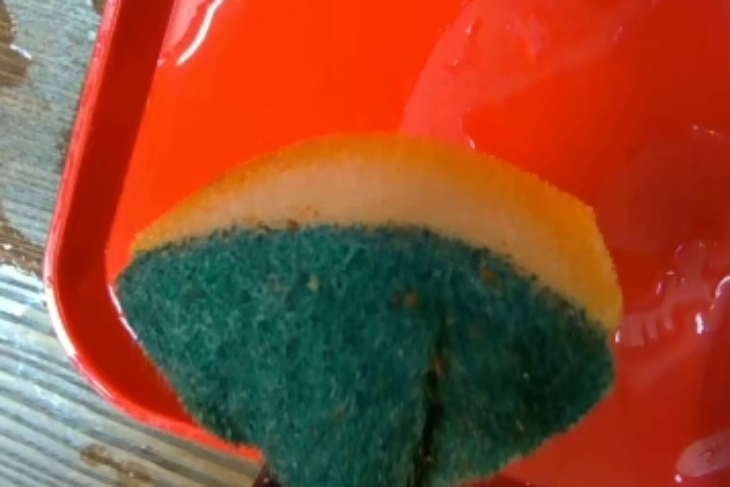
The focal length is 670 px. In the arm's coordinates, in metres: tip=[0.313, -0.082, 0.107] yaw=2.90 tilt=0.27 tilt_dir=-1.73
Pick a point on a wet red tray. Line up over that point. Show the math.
Wet red tray: at (694, 21)
Going straight down, the gripper lands at: (351, 449)
Offset right in the picture ≈ 0.096 m
Offset up in the picture ≈ 0.072 m
Picture right, in the arm's axes = (cos(yaw), sin(yaw)) = (cos(2.90), sin(2.90)) = (-0.971, 0.239)
Picture up, in the arm's axes = (-sin(yaw), cos(yaw)) = (-0.239, -0.971)
Move = offset right * picture right + offset up * picture up = 0.096 * (-0.971, 0.239) + 0.072 * (-0.239, -0.971) = (-0.110, -0.047) m
Goal = tip + move = (0.313, -0.082) + (-0.110, -0.047) = (0.203, -0.129) m
Length of the move = sqrt((-0.110)^2 + (-0.047)^2) = 0.120 m
Lined up before the move (within 0.02 m)? 0.120 >= 0.02, so no
